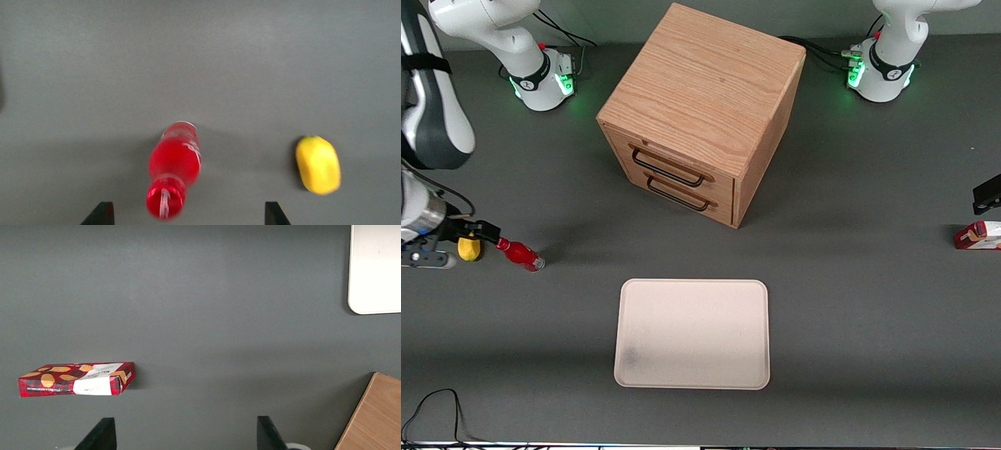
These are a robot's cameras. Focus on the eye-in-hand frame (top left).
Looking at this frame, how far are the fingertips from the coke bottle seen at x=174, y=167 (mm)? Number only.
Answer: 64
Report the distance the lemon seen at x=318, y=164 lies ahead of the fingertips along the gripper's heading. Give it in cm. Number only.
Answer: 17.4
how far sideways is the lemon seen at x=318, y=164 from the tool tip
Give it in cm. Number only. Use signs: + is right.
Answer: 15.9
